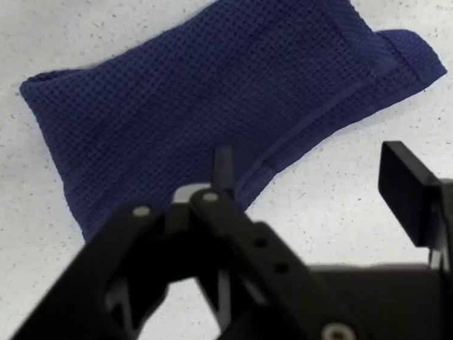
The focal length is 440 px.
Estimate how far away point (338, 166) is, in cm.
33.3
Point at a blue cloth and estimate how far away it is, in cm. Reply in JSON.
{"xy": [274, 69], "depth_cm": 26.8}
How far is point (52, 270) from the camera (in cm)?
35.9
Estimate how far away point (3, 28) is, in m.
0.257
